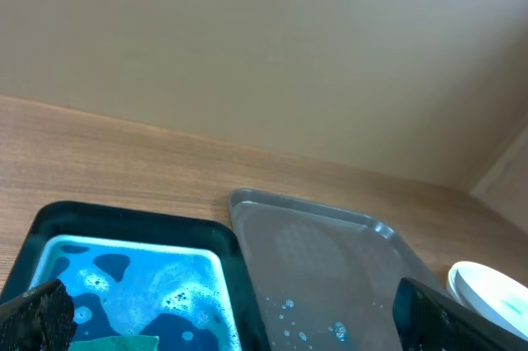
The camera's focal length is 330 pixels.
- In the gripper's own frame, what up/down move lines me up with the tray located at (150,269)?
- For the arm to point straight at the tray located at (150,269), its up/down shift in the tool frame is 14.2 cm down.
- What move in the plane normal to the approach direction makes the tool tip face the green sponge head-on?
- The offset is 7.5 cm to the left and 11.9 cm down.
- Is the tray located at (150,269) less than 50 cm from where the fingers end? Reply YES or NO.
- YES
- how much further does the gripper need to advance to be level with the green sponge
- Approximately 7.2 cm.
